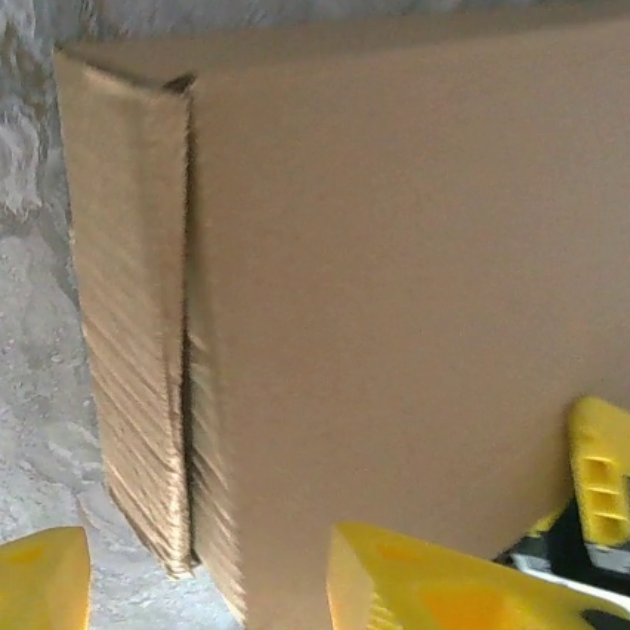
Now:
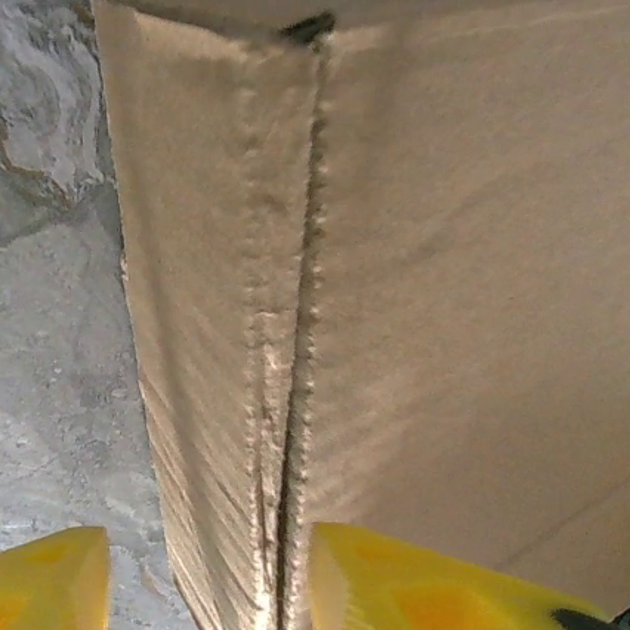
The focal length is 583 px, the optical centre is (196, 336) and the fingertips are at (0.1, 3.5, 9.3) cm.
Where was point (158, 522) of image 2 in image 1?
[91, 464]
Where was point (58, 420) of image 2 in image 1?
[11, 379]
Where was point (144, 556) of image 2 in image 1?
[79, 493]
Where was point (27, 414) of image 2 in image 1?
out of view
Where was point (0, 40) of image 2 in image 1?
out of view
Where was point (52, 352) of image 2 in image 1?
[7, 327]
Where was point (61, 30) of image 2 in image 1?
[12, 110]
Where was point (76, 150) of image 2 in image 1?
[22, 186]
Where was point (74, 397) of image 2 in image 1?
[23, 361]
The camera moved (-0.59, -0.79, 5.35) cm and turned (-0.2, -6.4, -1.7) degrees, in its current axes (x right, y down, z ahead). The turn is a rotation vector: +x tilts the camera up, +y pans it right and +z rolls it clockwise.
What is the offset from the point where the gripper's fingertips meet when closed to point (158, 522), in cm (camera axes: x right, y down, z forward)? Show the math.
In image 1: (91, 464)
Lens distortion: small
Corrected for the turn = (91, 464) rotated by (0.2, 6.4, 1.7) degrees = (154, 458)
Disparity in y = 458 - 522 = -64 px
Pixels from centre = 458 - 336 = 122 px
Depth = (focal length × move down - pixels from centre × move ahead) / disparity = (583 × (-0.79) - 122 × 5.35) / (-64) = (-460.57 - 652.7) / (-64) = -1113.27 / (-64) = 17.4 cm
Right of the camera = (x - centre x) × depth / focal length = (158 - 196) × 17.4 / 583 = -1.1 cm
Down from the camera = (y - centre y) × depth / focal length = (522 - 336) × 17.4 / 583 = 5.6 cm
From the fingertips = (right, down, depth) - fingertips = (-1.1, 5.6, 17.4) - (0.1, 3.5, 9.3) = (-1.2, 2.1, 8.1) cm
Would the fingertips close on that exact spot? no
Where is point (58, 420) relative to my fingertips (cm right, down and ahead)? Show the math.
In image 1: (11, 379)
Lens distortion: small
Corrected for the turn = (11, 379) rotated by (0.2, 6.4, 1.7) degrees = (79, 371)
Disparity in y = 371 - 420 = -49 px
Pixels from centre = 371 - 336 = 35 px
Depth = (focal length × move down - pixels from centre × move ahead) / disparity = (583 × (-0.79) - 35 × 5.35) / (-49) = (-460.57 - 187.25) / (-49) = -647.82 / (-49) = 13.2 cm
Right of the camera = (x - centre x) × depth / focal length = (58 - 196) × 13.2 / 583 = -3.1 cm
Down from the camera = (y - centre y) × depth / focal length = (420 - 336) × 13.2 / 583 = 1.9 cm
From the fingertips = (right, down, depth) - fingertips = (-3.1, 1.9, 13.2) - (0.1, 3.5, 9.3) = (-3.2, -1.6, 3.9) cm
Would the fingertips close on that exact spot? no
